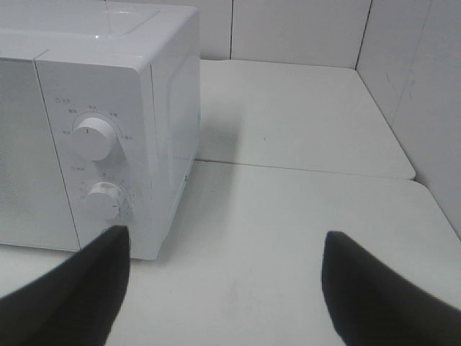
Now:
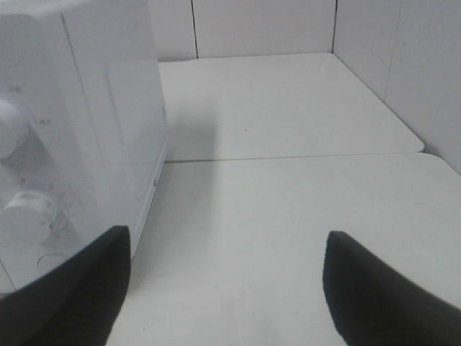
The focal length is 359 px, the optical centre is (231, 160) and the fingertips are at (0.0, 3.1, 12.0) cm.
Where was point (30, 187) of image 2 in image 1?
[108, 179]
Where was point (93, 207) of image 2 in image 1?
[148, 199]
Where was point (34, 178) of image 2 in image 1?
[112, 174]
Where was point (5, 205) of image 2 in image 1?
[89, 190]
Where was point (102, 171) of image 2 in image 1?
[156, 172]
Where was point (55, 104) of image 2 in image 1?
[137, 127]
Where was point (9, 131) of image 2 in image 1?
[107, 143]
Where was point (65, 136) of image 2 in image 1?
[139, 148]
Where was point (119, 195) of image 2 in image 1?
[163, 189]
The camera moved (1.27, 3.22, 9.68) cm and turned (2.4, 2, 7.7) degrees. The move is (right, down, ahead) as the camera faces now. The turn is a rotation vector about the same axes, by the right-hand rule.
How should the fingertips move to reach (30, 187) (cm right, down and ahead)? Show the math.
In image 1: (108, 179)
Lens distortion: small
Without the rotation = (108, 179) rotated by (-2.4, -2, -7.7) degrees = (98, 212)
Disparity in x = 98 − 30 = 68 px
Pixels from centre = 98 − 231 = -133 px
Depth = (focal length × move right − pixels from centre × move ahead) ÷ disparity = (359 × 1.27 − (-133) × 9.68) ÷ 68 = (455.93 − (-1287.44)) ÷ 68 = 1743.37 ÷ 68 = 25.6 cm
Right of the camera ≈ -14.1 cm
Down from the camera ≈ 1.9 cm
From the fingertips = (right, down, depth) − fingertips = (-14.1, 1.9, 25.6) − (0.0, 3.1, 12.0) = (-14.1, -1.2, 13.6) cm
Between the fingers? no
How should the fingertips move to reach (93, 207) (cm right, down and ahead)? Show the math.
In image 1: (148, 199)
Lens distortion: small
Without the rotation = (148, 199) rotated by (-2.4, -2, -7.7) degrees = (141, 226)
Disparity in x = 141 − 93 = 48 px
Pixels from centre = 141 − 231 = -90 px
Depth = (focal length × move right − pixels from centre × move ahead) ÷ disparity = (359 × 1.27 − (-90) × 9.68) ÷ 48 = (455.93 − (-871.2)) ÷ 48 = 1327.13 ÷ 48 = 27.6 cm
Right of the camera = (x − centre x) × depth ÷ focal length = (93 − 231) × 27.6 ÷ 359 = -10.6 cm
Down from the camera = (y − centre y) × depth ÷ focal length = (207 − 160) × 27.6 ÷ 359 = 3.6 cm
From the fingertips = (right, down, depth) − fingertips = (-10.6, 3.6, 27.6) − (0.0, 3.1, 12.0) = (-10.6, 0.5, 15.6) cm
Between the fingers? no
